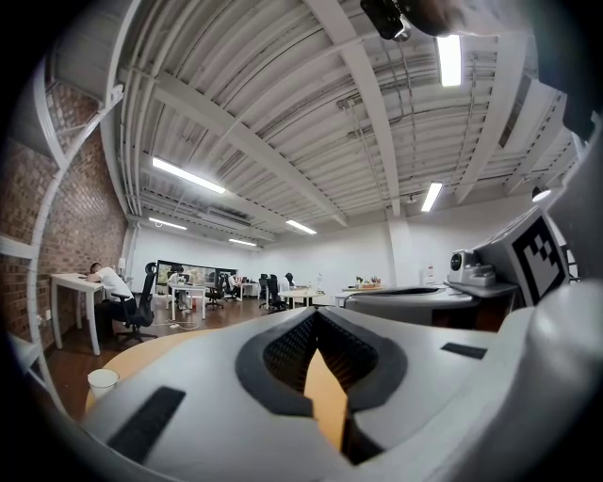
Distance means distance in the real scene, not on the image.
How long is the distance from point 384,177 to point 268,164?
6.985 ft

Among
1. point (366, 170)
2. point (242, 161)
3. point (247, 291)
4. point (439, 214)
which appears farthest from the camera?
point (247, 291)

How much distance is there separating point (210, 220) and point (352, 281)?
423.6 cm

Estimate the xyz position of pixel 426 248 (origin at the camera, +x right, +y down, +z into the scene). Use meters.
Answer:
(3.033, 0.258, 3.027)

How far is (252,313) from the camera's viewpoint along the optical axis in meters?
3.119

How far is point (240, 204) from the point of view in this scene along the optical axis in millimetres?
2961

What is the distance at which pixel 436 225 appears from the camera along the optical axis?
2.956 meters

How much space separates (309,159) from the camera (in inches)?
81.09

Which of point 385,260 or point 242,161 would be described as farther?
point 385,260

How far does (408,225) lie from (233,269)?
559.3 cm

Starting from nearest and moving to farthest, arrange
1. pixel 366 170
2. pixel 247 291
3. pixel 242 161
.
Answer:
pixel 242 161 → pixel 366 170 → pixel 247 291

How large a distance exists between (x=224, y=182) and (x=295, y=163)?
1443 mm

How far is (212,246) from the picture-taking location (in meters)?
4.170

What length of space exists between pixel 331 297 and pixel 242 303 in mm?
2713

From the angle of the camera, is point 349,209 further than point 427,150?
Yes

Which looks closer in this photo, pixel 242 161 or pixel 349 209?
pixel 242 161

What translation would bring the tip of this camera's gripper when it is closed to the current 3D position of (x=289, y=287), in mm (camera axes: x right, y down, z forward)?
(-464, 1169, 3249)

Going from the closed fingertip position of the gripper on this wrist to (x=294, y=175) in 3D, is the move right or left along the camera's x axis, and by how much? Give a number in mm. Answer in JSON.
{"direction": "left", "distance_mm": 232}

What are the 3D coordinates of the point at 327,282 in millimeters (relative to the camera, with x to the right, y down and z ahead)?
(568, 1336, 4082)

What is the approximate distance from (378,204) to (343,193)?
1161mm

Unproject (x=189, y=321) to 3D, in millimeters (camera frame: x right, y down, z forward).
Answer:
(-2281, 1612, 2021)

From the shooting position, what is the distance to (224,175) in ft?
7.341

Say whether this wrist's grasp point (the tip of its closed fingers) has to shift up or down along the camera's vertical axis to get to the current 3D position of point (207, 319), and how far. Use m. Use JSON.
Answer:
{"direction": "down", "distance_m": 1.624}

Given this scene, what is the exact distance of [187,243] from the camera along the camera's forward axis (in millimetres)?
3595

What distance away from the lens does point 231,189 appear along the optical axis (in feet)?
8.772

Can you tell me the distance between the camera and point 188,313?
7.926 ft

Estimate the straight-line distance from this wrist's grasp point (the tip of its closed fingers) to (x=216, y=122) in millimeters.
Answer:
1875
